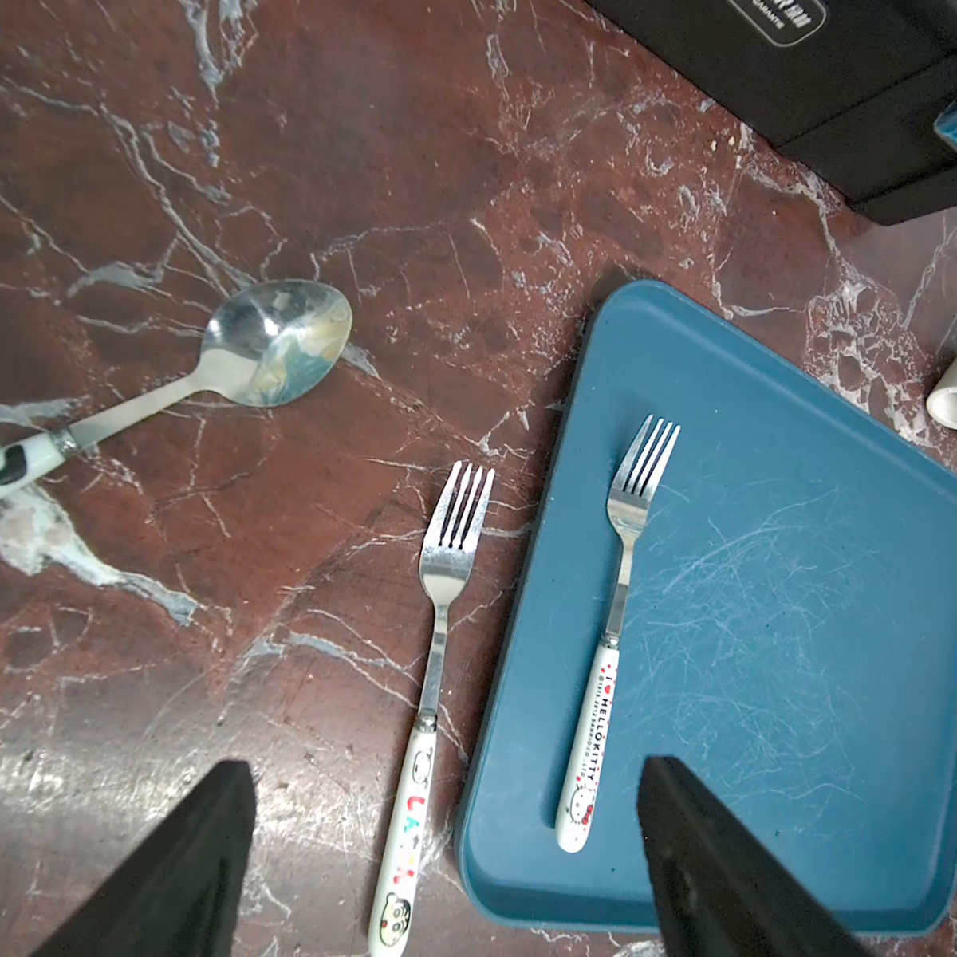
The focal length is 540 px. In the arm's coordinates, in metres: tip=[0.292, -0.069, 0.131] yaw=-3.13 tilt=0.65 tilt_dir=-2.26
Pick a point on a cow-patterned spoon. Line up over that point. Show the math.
Cow-patterned spoon: at (273, 340)
Spot straight below the gripper: (309, 626)
Error right in the image ~ -0.017 m
Error up in the image ~ 0.090 m
Image right, in the arm's axes = (cos(yaw), sin(yaw)) = (cos(-3.13), sin(-3.13)) = (-1.000, -0.012)
Image up, in the arm's axes = (-sin(yaw), cos(yaw)) = (0.012, -1.000)
Move = error right * image right + error up * image up = -0.017 * (-1.000, -0.012) + 0.090 * (0.012, -1.000) = (0.018, -0.090) m
Goal = tip + move = (0.292, -0.069) + (0.018, -0.090) = (0.310, -0.159) m
Length of the move = sqrt(0.018**2 + (-0.090)**2) = 0.092 m
Lined up before moving (within 0.02 m)? 0.092 >= 0.02, so no
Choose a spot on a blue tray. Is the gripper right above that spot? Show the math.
Blue tray: at (821, 563)
Spot straight below the gripper: (309, 626)
Error right in the image ~ 0.284 m
Error up in the image ~ 0.005 m
Image right, in the arm's axes = (cos(yaw), sin(yaw)) = (cos(-3.13), sin(-3.13)) = (-1.000, -0.012)
Image up, in the arm's axes = (-sin(yaw), cos(yaw)) = (0.012, -1.000)
Move = error right * image right + error up * image up = 0.284 * (-1.000, -0.012) + 0.005 * (0.012, -1.000) = (-0.284, -0.008) m
Goal = tip + move = (0.292, -0.069) + (-0.284, -0.008) = (0.008, -0.077) m
Length of the move = sqrt((-0.284)**2 + (-0.008)**2) = 0.284 m
Lined up (within 0.02 m)? 0.284 >= 0.02, so no
